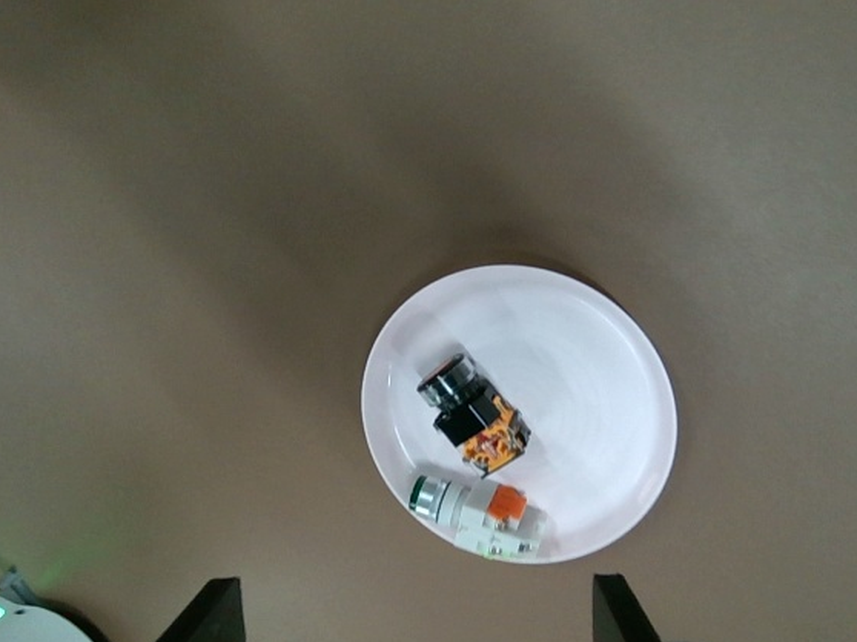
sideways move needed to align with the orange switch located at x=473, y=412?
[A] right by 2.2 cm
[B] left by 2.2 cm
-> A
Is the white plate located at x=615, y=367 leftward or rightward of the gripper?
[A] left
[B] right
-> B
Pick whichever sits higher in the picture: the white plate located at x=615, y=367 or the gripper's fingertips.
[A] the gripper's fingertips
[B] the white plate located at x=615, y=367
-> B
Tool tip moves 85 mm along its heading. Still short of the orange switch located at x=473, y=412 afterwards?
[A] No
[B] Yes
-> B
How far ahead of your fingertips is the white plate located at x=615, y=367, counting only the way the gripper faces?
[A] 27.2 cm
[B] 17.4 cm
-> B
